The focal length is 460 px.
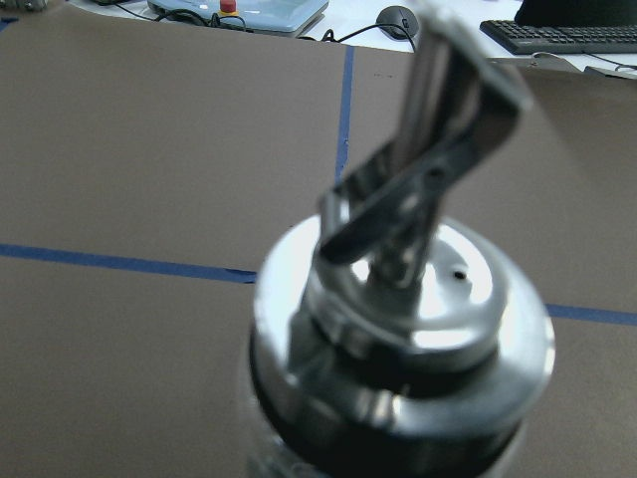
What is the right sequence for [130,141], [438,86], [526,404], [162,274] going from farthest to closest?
1. [130,141]
2. [162,274]
3. [526,404]
4. [438,86]

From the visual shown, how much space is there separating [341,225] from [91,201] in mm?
275

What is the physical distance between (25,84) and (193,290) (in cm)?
31.2

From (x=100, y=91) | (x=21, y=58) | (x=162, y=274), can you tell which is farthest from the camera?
(x=21, y=58)

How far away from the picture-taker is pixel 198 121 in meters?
0.42

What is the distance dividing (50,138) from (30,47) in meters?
0.19

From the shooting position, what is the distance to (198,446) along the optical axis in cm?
21.7

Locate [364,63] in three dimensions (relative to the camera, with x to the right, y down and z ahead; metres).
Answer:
(0.054, -0.208, 0.549)

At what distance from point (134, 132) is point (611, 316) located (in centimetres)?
39.1

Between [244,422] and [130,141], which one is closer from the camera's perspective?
[244,422]

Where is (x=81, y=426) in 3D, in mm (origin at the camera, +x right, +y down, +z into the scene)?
(-113, 90, 218)

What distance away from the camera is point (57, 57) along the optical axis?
1.585 ft

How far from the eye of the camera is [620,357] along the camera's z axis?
279 millimetres

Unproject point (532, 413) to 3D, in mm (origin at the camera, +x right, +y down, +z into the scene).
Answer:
(114, 94, 246)

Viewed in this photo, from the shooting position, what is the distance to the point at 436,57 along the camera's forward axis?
9.0 cm

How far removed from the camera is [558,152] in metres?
0.45

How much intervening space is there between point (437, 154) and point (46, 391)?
0.748 feet

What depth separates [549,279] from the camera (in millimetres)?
320

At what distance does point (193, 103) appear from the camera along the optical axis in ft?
1.46

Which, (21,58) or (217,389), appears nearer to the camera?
(217,389)

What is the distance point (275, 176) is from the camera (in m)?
0.37

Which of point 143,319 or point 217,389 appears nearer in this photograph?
point 217,389

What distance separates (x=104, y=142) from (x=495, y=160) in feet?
1.12
